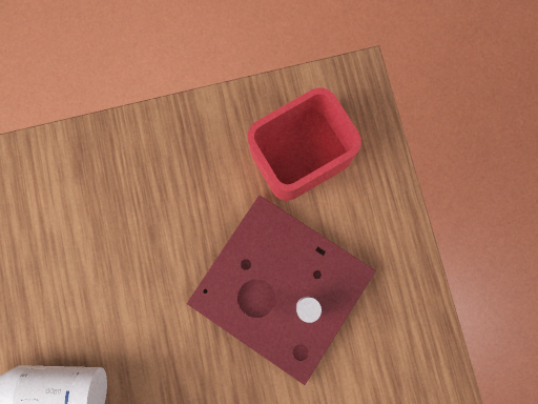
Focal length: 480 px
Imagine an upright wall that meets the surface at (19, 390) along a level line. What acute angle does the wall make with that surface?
72 degrees

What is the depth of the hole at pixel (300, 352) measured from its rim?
0.4 centimeters

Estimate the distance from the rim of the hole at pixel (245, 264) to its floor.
0.5 centimeters

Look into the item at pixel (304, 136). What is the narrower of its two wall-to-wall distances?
6.5 centimeters

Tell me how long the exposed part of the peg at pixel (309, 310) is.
2.7 centimeters

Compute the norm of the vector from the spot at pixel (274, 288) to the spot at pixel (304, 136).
16.5 centimeters

